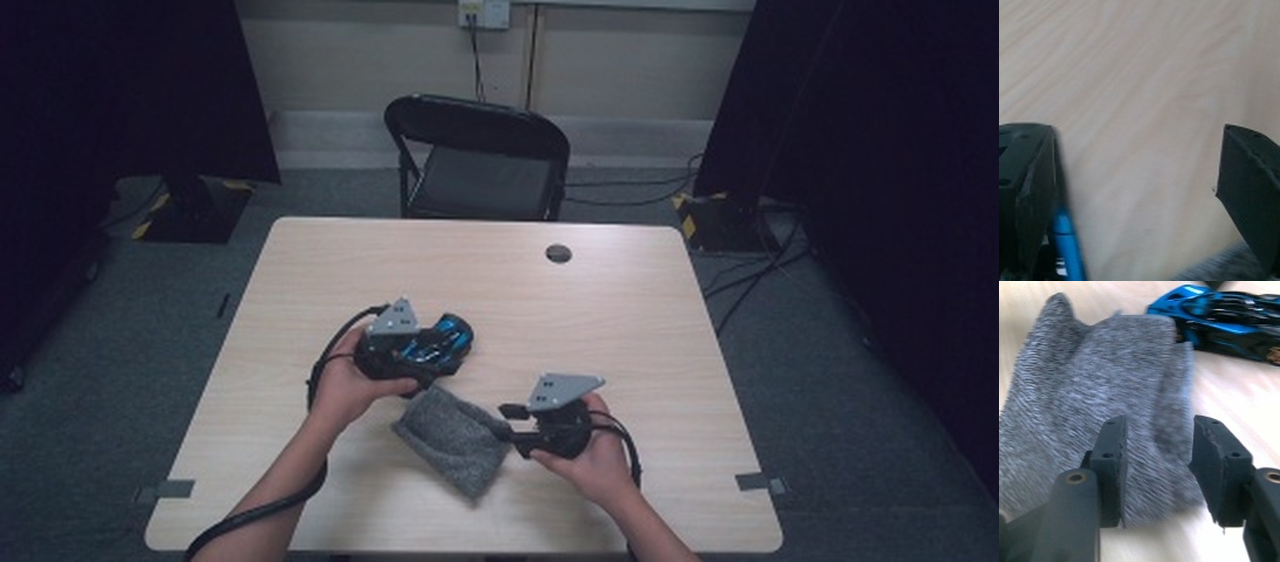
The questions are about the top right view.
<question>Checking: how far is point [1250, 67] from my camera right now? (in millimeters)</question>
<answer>Around 279 mm</answer>
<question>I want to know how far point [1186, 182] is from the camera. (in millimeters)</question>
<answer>Around 203 mm</answer>
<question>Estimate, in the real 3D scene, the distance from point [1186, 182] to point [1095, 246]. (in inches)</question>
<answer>Around 2.6 in</answer>
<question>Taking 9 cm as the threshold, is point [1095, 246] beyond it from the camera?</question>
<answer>Yes</answer>
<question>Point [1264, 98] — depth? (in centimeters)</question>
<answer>Around 25.7 cm</answer>
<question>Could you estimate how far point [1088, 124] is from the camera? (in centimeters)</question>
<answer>Around 22.3 cm</answer>
